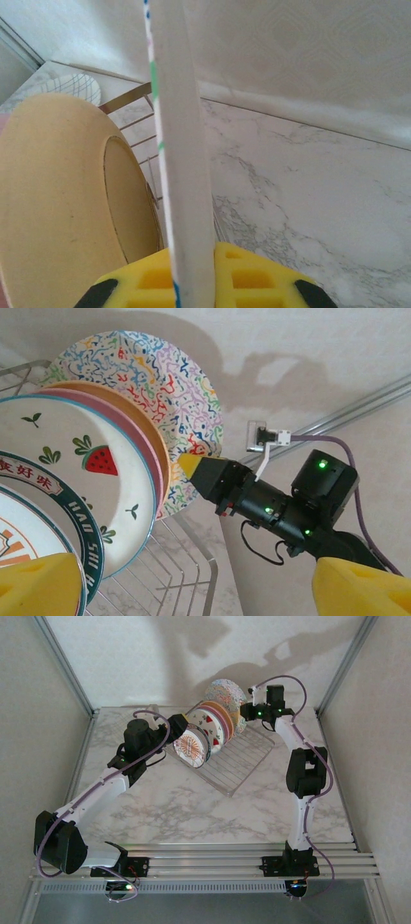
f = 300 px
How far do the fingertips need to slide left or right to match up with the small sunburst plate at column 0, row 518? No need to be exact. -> 14 cm to the left
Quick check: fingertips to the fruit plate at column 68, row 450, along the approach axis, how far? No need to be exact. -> approx. 19 cm
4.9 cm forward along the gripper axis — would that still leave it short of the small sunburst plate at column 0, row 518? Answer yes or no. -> yes
